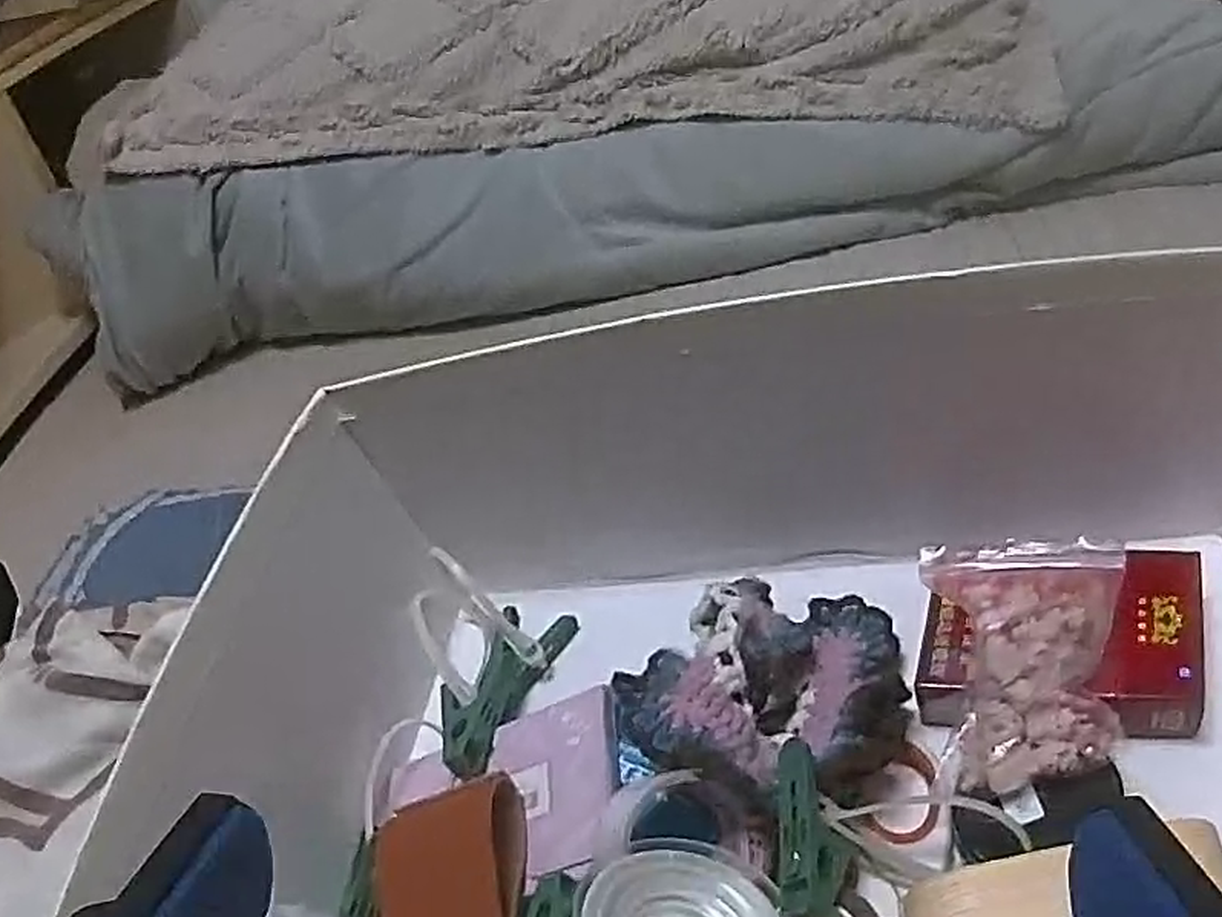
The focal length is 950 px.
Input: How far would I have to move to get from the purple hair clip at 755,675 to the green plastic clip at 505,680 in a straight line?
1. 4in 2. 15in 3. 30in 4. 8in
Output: 1
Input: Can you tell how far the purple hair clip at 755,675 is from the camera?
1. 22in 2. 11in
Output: 2
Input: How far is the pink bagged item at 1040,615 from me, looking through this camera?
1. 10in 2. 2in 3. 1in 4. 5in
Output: 1
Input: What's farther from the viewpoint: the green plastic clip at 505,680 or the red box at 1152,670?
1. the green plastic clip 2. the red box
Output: 1
